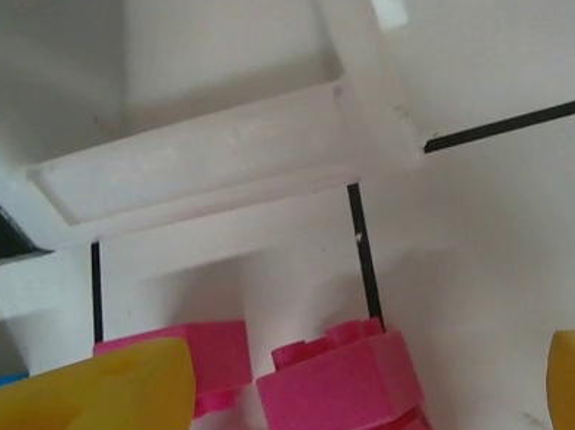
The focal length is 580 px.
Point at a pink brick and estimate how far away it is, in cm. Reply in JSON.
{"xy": [343, 384], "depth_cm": 13.5}
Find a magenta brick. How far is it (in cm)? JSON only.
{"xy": [219, 352], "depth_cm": 16.3}
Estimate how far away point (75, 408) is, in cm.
6.9
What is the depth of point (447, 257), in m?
0.165
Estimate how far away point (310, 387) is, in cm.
13.7
